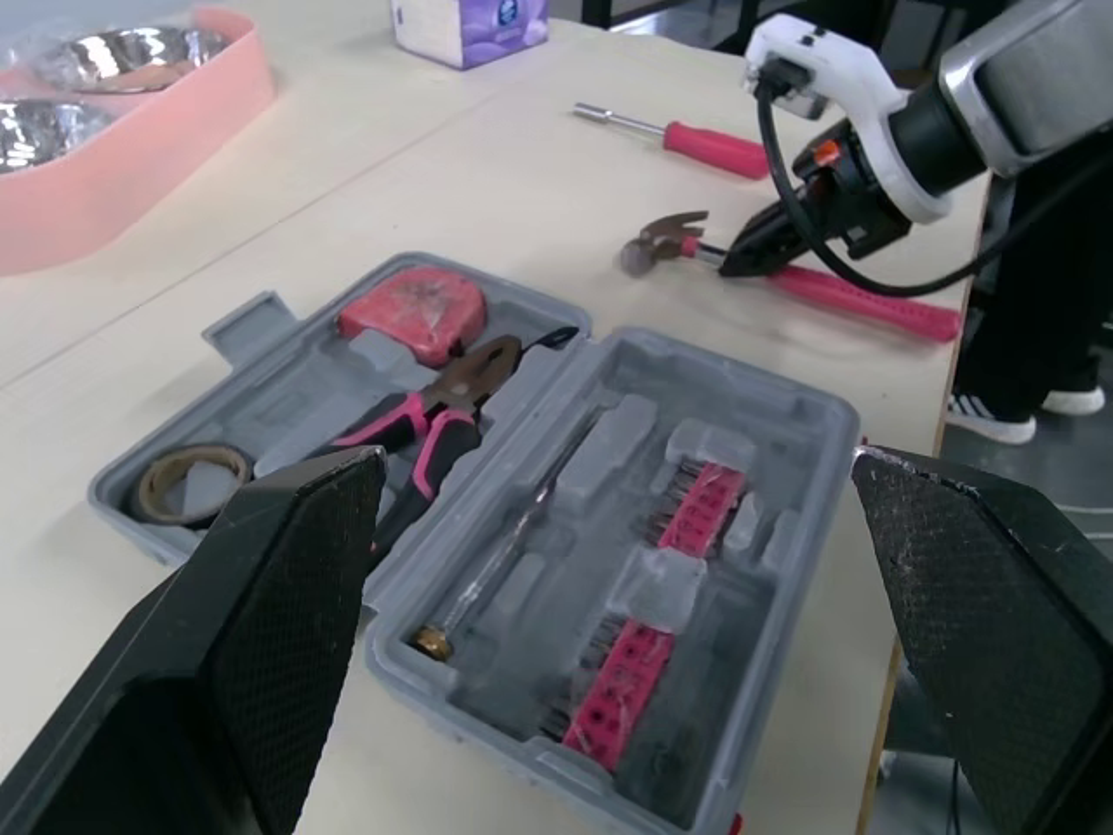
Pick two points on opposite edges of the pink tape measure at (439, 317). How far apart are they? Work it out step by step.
Physical span ≈ 6.0 cm
Edge pixels: (367, 292), (480, 332)
Span in the image = √((480 − 367)² + (332 − 292)²) = 120 px
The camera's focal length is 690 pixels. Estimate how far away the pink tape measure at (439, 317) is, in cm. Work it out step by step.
Distance = focal length × physical span ÷ span in the image = 690 × 6.0 ÷ 120 = 34.5 cm
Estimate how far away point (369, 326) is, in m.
0.325
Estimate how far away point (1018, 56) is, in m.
0.263
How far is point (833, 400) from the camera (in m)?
0.297
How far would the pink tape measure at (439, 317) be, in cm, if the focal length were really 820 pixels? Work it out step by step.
Distance = focal length × physical span ÷ span in the image = 820 × 6.0 ÷ 120 = 41.0 cm
